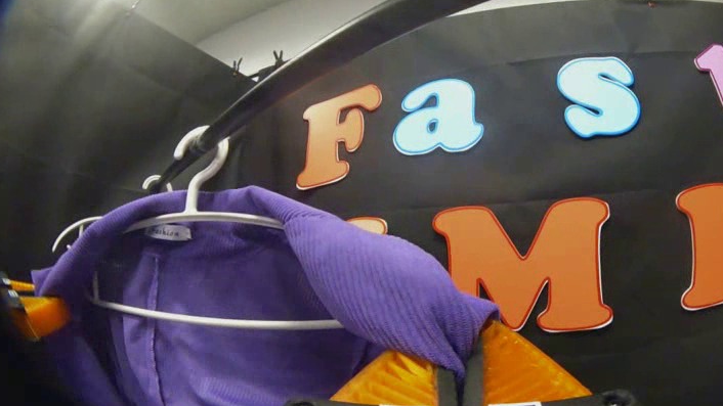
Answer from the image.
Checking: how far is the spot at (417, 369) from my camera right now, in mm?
About 101 mm.
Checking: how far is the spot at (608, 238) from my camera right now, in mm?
About 524 mm.
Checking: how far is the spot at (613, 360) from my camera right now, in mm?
About 453 mm.
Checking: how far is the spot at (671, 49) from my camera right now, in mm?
About 489 mm.
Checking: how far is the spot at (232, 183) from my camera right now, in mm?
About 1154 mm.
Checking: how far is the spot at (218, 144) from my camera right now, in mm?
About 288 mm.
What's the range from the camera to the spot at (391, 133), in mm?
About 871 mm.
